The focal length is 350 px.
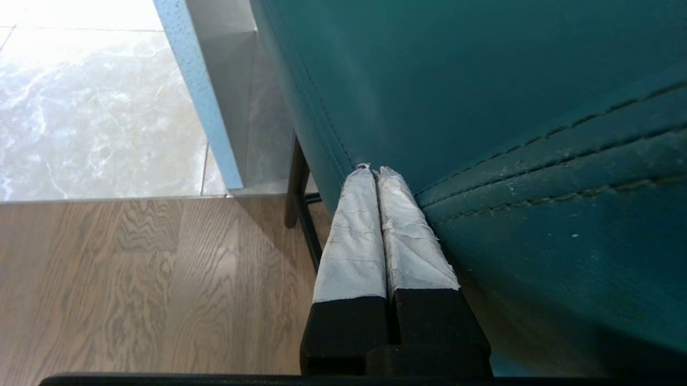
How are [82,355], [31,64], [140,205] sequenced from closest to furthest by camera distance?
[82,355] < [140,205] < [31,64]

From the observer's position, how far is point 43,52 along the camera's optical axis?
1060 mm

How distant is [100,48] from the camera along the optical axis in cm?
108.9

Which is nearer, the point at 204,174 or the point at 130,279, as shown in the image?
the point at 130,279

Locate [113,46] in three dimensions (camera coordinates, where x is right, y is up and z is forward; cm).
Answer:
(-72.9, 47.5, 109.7)

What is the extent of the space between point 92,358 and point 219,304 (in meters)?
0.257

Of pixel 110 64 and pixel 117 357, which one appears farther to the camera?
pixel 110 64

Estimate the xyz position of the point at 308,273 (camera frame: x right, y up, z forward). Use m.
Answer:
(-0.081, -0.176, 0.802)

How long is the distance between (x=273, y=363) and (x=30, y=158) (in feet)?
2.649

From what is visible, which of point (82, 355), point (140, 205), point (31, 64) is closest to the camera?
point (82, 355)

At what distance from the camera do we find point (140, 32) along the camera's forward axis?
1141 millimetres

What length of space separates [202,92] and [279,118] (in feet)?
1.395

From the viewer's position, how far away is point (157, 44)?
1.120 metres

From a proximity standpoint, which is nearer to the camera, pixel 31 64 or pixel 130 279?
pixel 130 279

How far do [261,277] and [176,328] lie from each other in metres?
0.198

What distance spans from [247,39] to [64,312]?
83.2 cm

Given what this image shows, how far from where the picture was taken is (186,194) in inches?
34.32

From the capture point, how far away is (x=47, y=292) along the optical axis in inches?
29.08

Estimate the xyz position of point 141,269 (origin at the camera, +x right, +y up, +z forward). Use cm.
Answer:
(-45.2, -16.4, 77.6)

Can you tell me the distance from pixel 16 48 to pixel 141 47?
1.165 ft

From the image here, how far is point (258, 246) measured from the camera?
2.707ft

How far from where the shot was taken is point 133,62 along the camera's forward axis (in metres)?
1.071

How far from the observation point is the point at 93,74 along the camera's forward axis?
1.033 meters
